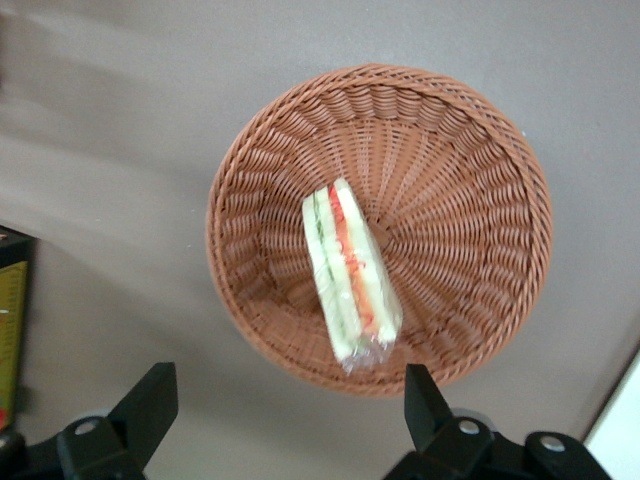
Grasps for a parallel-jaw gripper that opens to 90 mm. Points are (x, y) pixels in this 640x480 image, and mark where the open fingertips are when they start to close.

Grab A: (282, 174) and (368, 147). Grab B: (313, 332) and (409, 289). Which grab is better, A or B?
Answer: B

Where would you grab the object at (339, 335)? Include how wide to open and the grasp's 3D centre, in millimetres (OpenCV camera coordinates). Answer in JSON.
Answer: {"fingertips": [[304, 310], [405, 285]], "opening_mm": 81, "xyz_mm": [24, 41, 298]}

